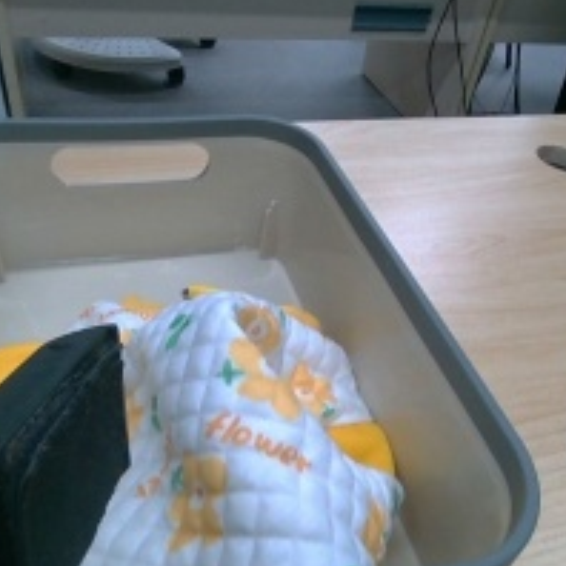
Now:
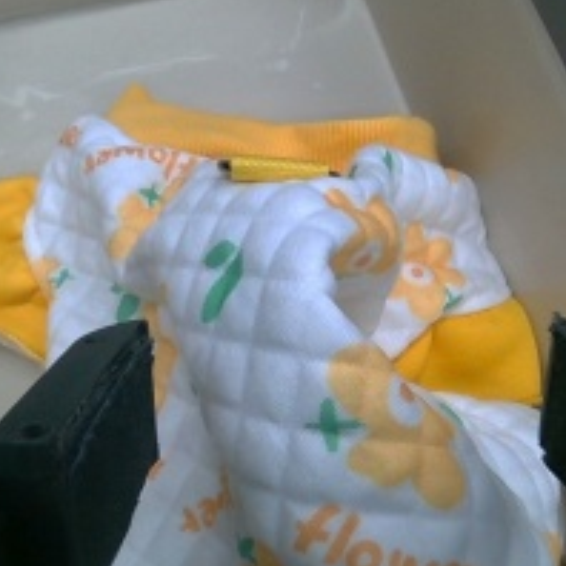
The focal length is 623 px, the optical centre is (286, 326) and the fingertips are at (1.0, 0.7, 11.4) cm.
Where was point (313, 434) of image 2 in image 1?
[220, 378]
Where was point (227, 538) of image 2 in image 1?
[164, 490]
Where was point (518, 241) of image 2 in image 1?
[377, 390]
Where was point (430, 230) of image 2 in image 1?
[314, 371]
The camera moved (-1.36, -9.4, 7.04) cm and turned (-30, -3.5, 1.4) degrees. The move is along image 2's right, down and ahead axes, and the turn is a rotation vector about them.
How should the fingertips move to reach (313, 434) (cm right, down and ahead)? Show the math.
Match in image 1: (220, 378)
Lens distortion: small
With the camera's turn undone = (220, 378) rotated by (30, 3.5, -1.4) degrees = (252, 34)
Disparity in y = 34 - 434 = -400 px
Pixels from centre = 34 - 326 = -292 px
Depth = (focal length * move down - pixels from centre * move ahead) / disparity = (623 * (-9.4) - (-292) * 7.04) / (-400) = (-5856.2 - (-2055.68)) / (-400) = -3800.52 / (-400) = 9.5 cm
Right of the camera = (x - centre x) * depth / focal length = (313 - 286) * 9.5 / 623 = 0.4 cm
Down from the camera = (y - centre y) * depth / focal length = (434 - 326) * 9.5 / 623 = 1.6 cm
Offset = (right, down, depth) - fingertips = (0.4, 1.6, 9.5) - (1.0, 0.7, 11.4) = (-0.6, 0.9, -1.9) cm
Is that point where the fingertips would close? yes
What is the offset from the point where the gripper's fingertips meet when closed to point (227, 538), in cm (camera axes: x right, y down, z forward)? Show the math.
Match in image 1: (164, 490)
Lens distortion: small
With the camera's turn undone = (164, 490) rotated by (30, 3.5, -1.4) degrees = (204, 159)
Disparity in y = 159 - 538 = -379 px
Pixels from centre = 159 - 326 = -167 px
Depth = (focal length * move down - pixels from centre * move ahead) / disparity = (623 * (-9.4) - (-167) * 7.04) / (-379) = (-5856.2 - (-1175.68)) / (-379) = -4680.52 / (-379) = 12.3 cm
Right of the camera = (x - centre x) * depth / focal length = (227 - 286) * 12.3 / 623 = -1.2 cm
Down from the camera = (y - centre y) * depth / focal length = (538 - 326) * 12.3 / 623 = 4.2 cm
Offset = (right, down, depth) - fingertips = (-1.2, 4.2, 12.3) - (1.0, 0.7, 11.4) = (-2.2, 3.5, 0.9) cm
Is that point where the fingertips would close? no
